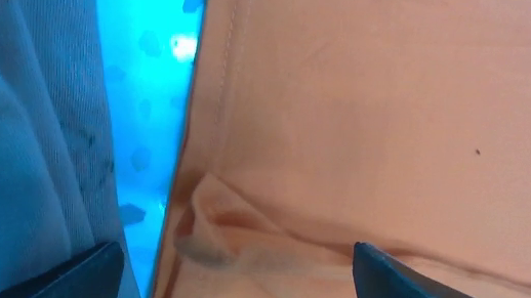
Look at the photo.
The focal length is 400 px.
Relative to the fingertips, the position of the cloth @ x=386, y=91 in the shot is higher.
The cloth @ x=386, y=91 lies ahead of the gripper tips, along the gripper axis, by 8.2 cm.
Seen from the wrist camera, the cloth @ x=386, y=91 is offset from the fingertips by 7.2 cm right.
